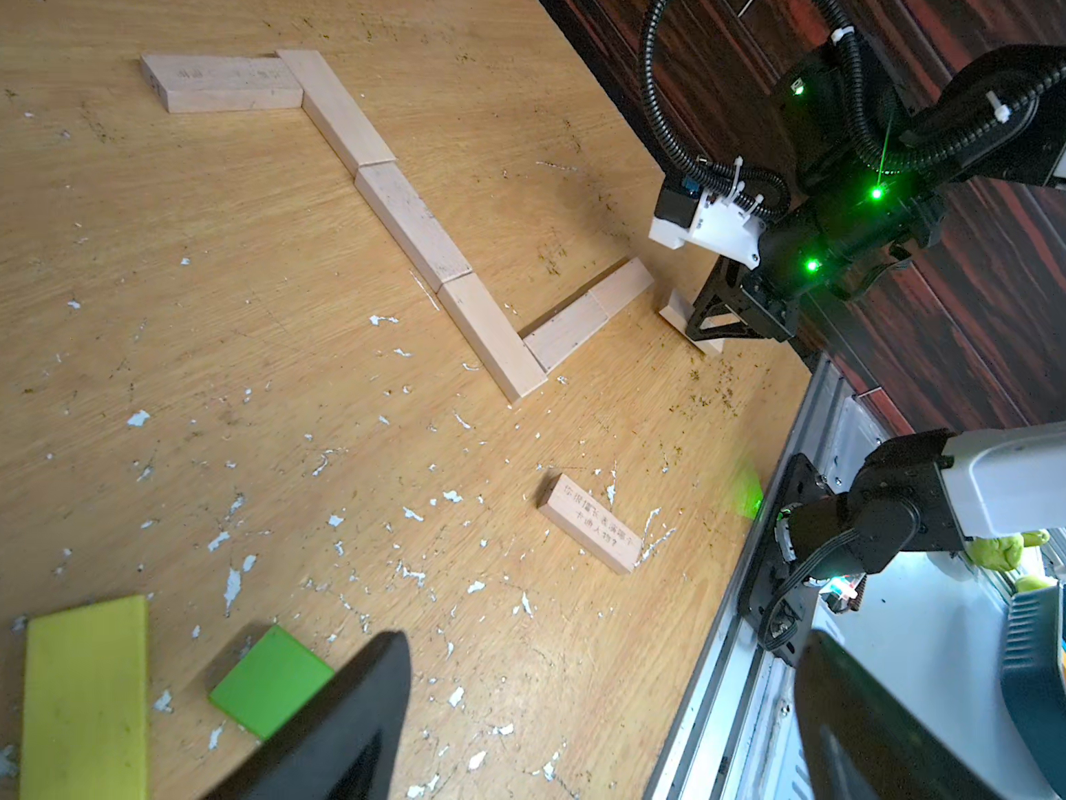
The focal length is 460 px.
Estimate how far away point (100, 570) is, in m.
0.182
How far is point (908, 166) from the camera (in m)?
0.276
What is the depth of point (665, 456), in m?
0.393
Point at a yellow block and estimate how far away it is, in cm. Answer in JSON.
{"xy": [83, 712], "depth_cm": 15.8}
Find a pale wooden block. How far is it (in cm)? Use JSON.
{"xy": [198, 84], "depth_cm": 26.8}
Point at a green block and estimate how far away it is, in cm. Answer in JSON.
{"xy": [281, 675], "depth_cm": 19.0}
